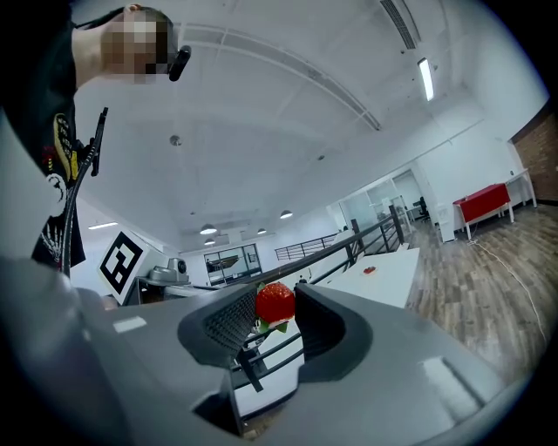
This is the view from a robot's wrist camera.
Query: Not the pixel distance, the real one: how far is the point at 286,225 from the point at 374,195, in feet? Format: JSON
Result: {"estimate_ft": 14.7}
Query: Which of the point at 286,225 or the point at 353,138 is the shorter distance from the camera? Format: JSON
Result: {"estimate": "point at 353,138"}
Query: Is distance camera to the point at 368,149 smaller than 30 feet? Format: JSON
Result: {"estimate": true}
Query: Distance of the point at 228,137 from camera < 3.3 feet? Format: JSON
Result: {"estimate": false}
